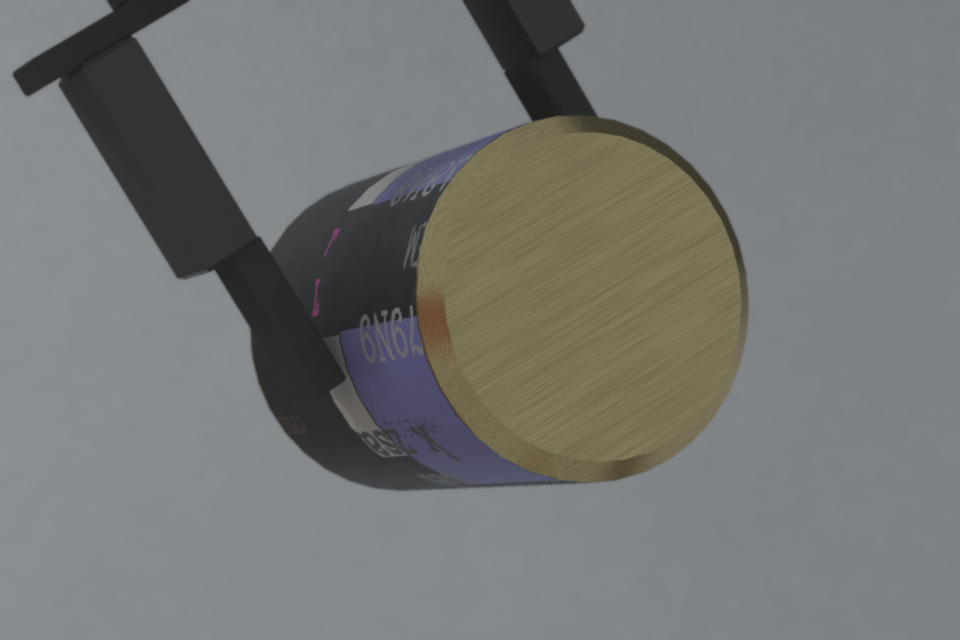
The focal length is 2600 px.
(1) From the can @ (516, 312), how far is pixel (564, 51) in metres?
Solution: roughly 0.470 metres
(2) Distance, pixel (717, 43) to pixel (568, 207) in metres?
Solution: roughly 0.466 metres
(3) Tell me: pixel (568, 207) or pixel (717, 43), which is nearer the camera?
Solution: pixel (568, 207)
